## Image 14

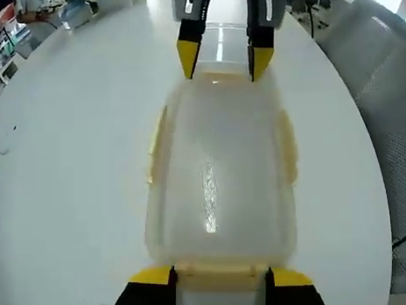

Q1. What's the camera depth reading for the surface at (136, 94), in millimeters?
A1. Approximately 202 mm

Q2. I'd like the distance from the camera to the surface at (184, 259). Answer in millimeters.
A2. Approximately 117 mm

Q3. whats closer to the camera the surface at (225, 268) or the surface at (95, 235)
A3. The surface at (225, 268)

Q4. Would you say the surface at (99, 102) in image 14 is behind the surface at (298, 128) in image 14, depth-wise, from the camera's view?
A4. Yes

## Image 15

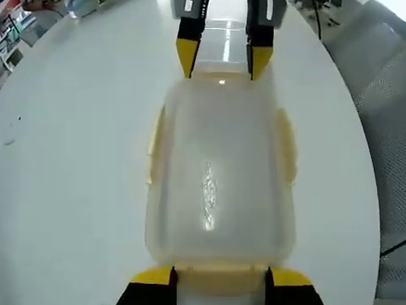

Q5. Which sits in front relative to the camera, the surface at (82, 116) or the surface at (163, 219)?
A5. The surface at (163, 219)

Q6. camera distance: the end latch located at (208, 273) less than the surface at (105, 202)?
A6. Yes

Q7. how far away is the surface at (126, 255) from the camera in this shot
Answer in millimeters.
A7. Approximately 132 mm

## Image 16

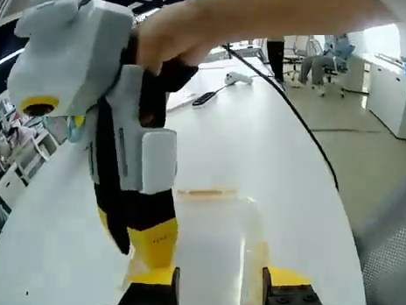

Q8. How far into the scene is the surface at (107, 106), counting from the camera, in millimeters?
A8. Approximately 122 mm

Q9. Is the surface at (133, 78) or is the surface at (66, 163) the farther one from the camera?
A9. The surface at (66, 163)

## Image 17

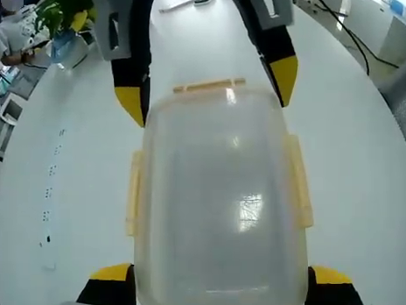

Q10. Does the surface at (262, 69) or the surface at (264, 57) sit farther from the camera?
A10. The surface at (262, 69)

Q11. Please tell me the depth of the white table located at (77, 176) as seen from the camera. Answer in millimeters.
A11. Approximately 243 mm

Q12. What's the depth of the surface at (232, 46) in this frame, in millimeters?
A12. Approximately 301 mm

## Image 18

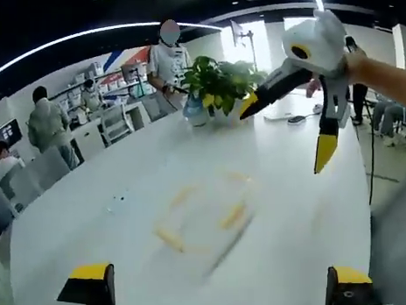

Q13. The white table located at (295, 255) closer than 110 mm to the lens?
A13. No

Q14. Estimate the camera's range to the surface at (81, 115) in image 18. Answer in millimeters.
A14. Approximately 4805 mm

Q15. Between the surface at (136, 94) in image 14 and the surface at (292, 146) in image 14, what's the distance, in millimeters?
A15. Approximately 179 mm

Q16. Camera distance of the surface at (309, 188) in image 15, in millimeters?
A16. Approximately 147 mm

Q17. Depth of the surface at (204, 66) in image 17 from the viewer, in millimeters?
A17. Approximately 282 mm

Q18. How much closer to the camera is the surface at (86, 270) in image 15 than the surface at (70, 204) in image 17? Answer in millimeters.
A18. 98 mm

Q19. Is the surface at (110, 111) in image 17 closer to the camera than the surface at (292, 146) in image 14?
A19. No

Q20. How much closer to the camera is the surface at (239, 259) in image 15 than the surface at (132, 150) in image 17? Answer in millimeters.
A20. 114 mm

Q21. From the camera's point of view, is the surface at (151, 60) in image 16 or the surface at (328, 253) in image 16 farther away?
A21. The surface at (328, 253) in image 16

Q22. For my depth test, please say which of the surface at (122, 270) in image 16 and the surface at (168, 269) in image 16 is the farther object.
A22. The surface at (122, 270) in image 16

